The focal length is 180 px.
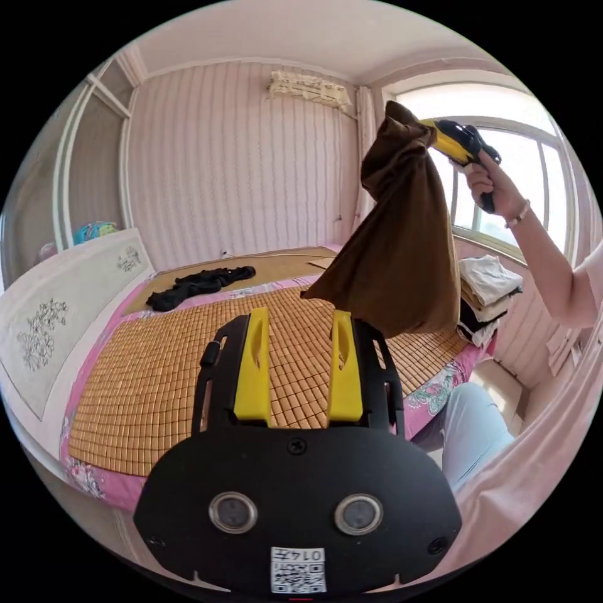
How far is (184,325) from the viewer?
714 mm

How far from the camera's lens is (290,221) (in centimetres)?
189.3

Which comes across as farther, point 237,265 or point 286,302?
point 237,265

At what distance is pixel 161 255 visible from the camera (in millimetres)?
1508

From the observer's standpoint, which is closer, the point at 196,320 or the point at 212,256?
the point at 196,320

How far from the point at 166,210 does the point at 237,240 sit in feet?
2.800

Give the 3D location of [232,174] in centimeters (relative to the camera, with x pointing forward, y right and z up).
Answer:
(140.5, -72.9, 134.9)

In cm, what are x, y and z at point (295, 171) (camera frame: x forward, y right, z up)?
(160.6, -9.2, 149.7)

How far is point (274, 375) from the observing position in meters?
0.523

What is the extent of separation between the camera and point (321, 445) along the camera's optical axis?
0.046 metres

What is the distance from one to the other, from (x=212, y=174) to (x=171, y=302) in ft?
4.551

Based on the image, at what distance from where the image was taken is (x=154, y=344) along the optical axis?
593 millimetres

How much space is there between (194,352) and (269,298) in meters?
0.493

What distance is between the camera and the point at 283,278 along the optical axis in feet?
3.993

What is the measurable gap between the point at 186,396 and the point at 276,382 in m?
0.281

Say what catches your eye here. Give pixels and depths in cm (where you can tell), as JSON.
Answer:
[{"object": "white cabinet", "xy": [56, 314]}, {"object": "brown long sleeve", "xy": [402, 251]}, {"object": "black garment", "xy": [198, 284], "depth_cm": 107.3}]

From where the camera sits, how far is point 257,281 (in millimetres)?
1190
